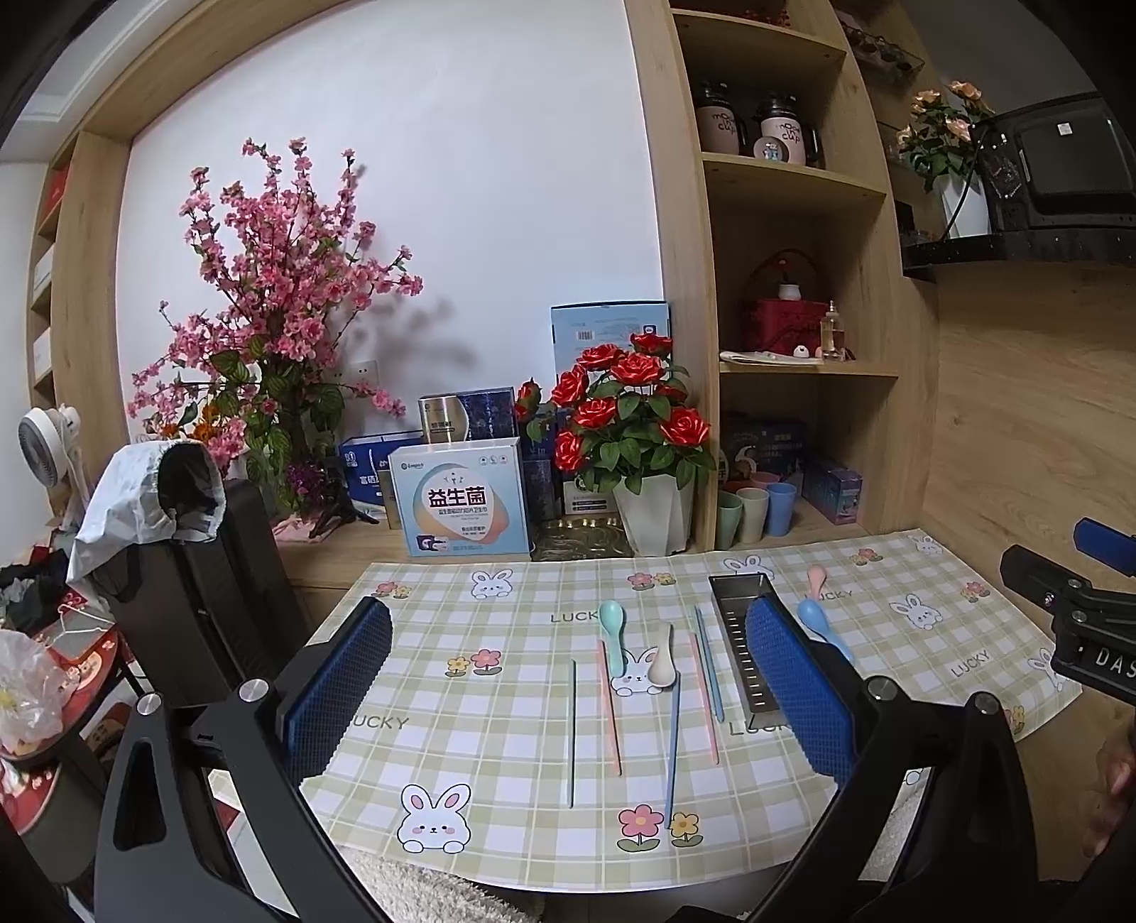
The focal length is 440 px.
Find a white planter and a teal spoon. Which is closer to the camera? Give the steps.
White planter: at (657, 517), depth: about 79.7 cm
Teal spoon: at (613, 616), depth: about 61.8 cm
Compare the depths: 61.8 < 79.7
Closer to the camera: teal spoon
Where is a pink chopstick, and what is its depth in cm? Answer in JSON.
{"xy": [601, 655], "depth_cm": 55.5}
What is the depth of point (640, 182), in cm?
91.7
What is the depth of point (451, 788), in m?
0.354
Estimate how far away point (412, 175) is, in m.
0.927
